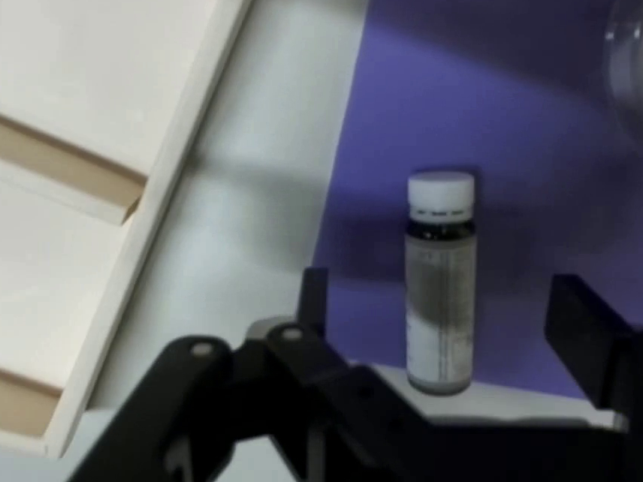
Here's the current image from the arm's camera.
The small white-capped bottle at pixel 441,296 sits 19.5 centimeters from the camera.
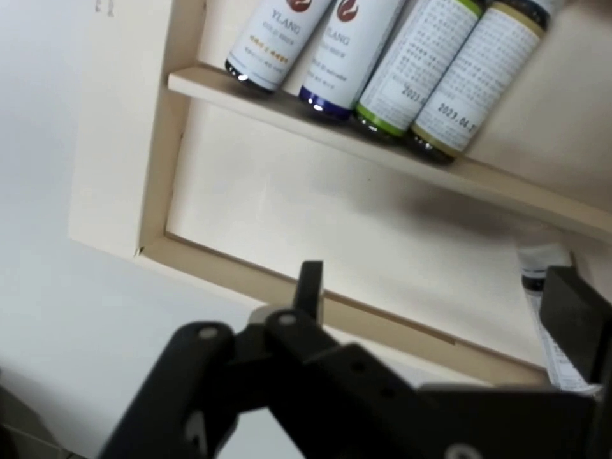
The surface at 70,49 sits 23.3 centimeters from the camera.
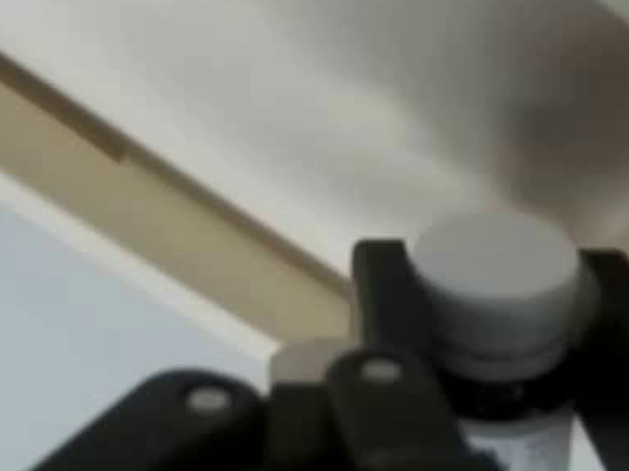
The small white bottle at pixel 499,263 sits 16.2 centimeters from the camera.
